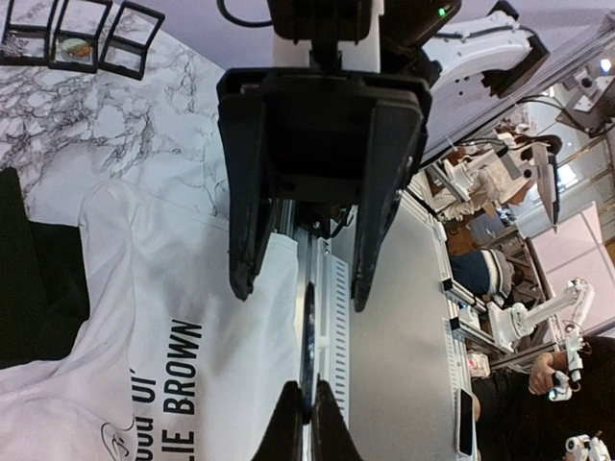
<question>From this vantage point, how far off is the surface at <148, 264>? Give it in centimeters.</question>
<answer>28.7</answer>
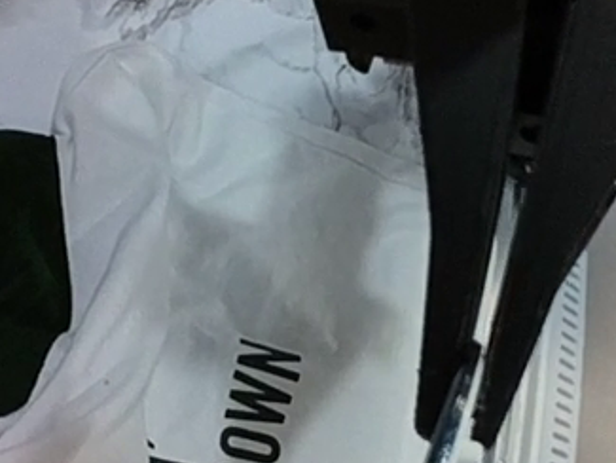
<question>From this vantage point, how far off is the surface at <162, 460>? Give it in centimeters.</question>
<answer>25.1</answer>
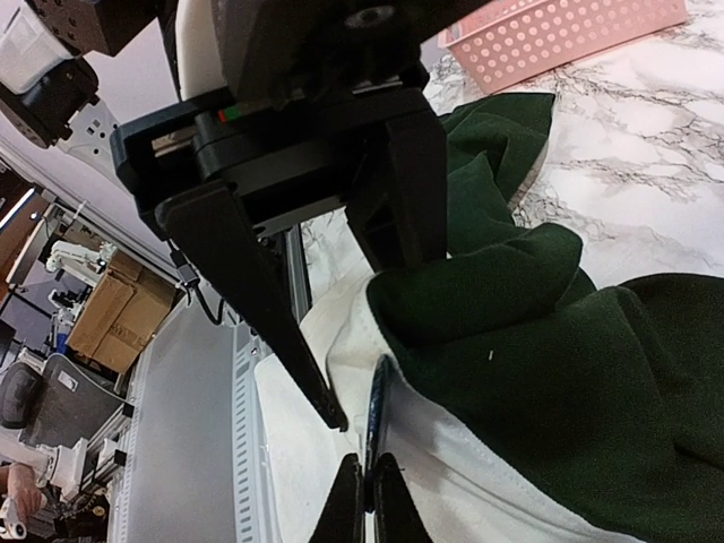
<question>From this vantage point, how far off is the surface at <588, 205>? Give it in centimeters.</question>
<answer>25.0</answer>
